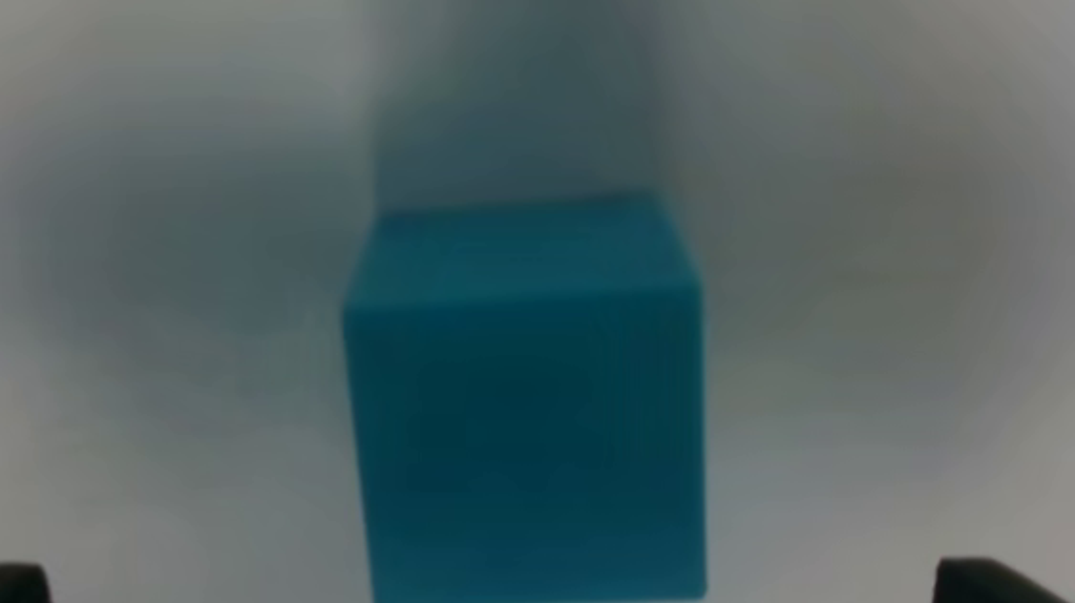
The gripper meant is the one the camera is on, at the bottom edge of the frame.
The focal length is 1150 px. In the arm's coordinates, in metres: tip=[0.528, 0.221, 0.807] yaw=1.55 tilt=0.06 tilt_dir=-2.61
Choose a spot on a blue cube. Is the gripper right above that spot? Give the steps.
Blue cube: at (527, 338)
Where the gripper would land: (507, 541)
Error right in the image ≈ 0.002 m
Error up in the image ≈ 0.025 m
Image right, in the arm's axes = (cos(yaw), sin(yaw)) = (cos(1.55), sin(1.55)) = (0.021, 1.000)
Image up, in the arm's axes = (-sin(yaw), cos(yaw)) = (-1.000, 0.021)
Move = error right * image right + error up * image up = 0.002 * (0.021, 1.000) + 0.025 * (-1.000, 0.021) = (-0.025, 0.003) m
Goal = tip + move = (0.528, 0.221) + (-0.025, 0.003) = (0.503, 0.224) m
Length of the move = sqrt((-0.025)^2 + 0.003^2) = 0.025 m
Lined up (within 0.02 m)? 0.025 >= 0.02, so no
